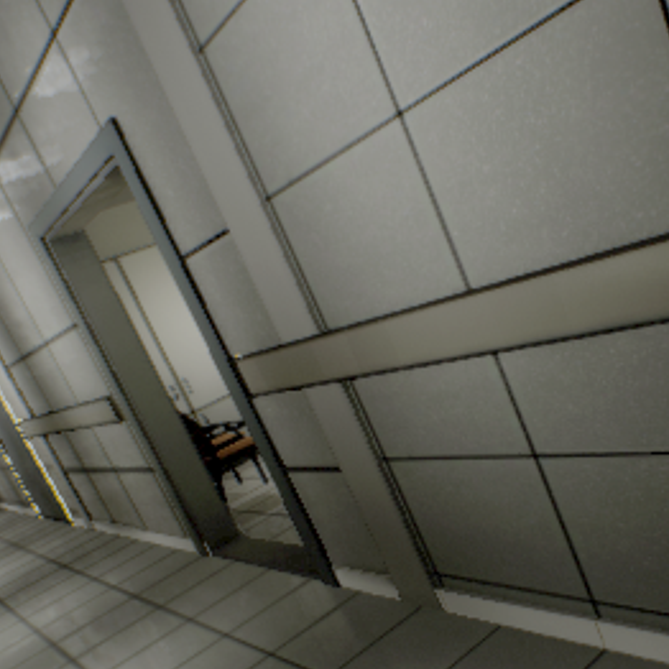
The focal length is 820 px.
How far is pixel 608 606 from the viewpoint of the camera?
2.20m

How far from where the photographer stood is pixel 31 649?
4.95m

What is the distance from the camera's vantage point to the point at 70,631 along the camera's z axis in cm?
496

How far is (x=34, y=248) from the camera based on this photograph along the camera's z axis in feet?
17.8

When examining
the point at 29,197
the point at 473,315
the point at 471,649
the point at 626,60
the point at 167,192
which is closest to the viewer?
the point at 626,60

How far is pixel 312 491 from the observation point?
142 inches

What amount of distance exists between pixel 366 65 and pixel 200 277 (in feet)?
5.27

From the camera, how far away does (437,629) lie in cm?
288

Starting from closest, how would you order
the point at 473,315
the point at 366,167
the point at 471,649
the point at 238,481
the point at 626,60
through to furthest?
the point at 626,60
the point at 473,315
the point at 366,167
the point at 471,649
the point at 238,481

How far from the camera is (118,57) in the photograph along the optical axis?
3384 millimetres

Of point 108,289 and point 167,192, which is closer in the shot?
point 167,192

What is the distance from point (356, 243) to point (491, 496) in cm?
88

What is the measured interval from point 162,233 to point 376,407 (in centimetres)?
134

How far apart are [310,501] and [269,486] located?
2.87 metres

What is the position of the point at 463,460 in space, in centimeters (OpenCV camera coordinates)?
(41, 40, 254)

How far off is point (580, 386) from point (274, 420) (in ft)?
6.11

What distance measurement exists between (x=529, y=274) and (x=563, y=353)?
0.22 meters

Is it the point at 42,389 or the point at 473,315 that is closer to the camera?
the point at 473,315

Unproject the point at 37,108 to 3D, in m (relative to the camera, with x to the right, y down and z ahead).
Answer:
(-1.34, -1.02, 4.33)

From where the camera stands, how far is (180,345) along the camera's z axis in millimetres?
7794

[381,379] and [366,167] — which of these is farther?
[381,379]

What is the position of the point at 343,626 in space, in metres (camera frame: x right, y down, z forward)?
(0.04, 1.21, 3.28)

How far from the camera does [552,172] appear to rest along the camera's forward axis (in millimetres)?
1812
